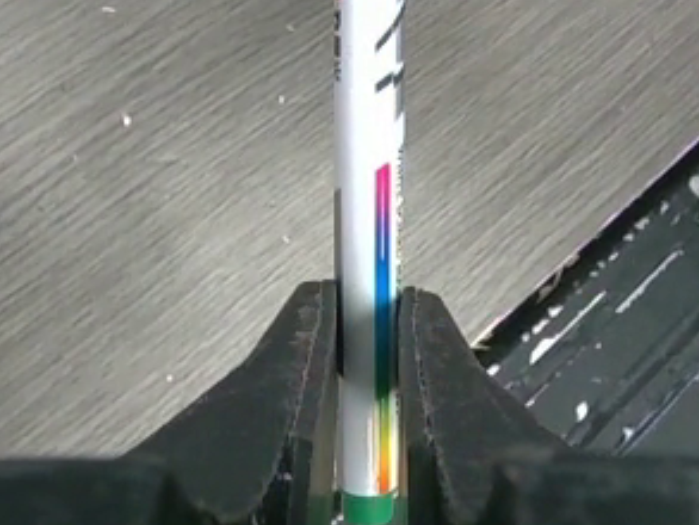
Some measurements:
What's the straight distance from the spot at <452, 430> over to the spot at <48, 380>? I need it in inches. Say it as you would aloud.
eight inches
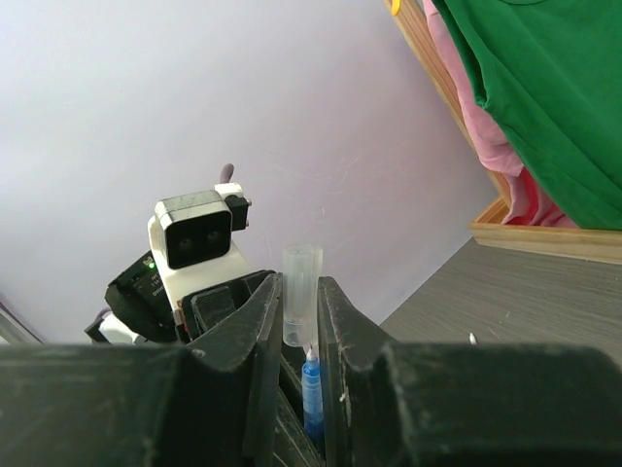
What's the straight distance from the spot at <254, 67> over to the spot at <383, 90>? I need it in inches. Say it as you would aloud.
eleven inches
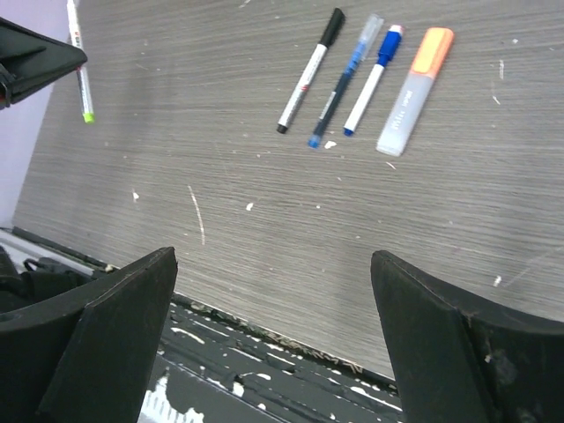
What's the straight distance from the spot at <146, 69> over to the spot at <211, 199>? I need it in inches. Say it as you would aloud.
ten inches
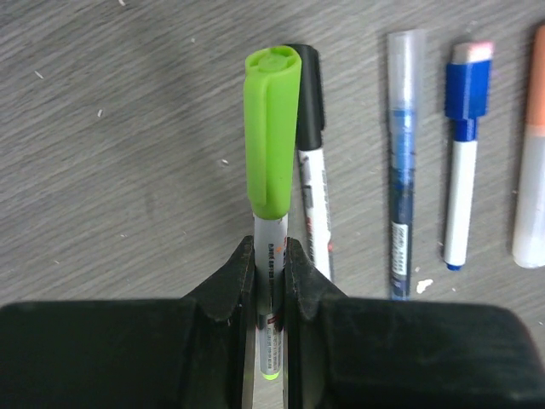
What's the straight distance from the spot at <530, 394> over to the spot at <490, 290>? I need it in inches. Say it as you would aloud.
eight inches
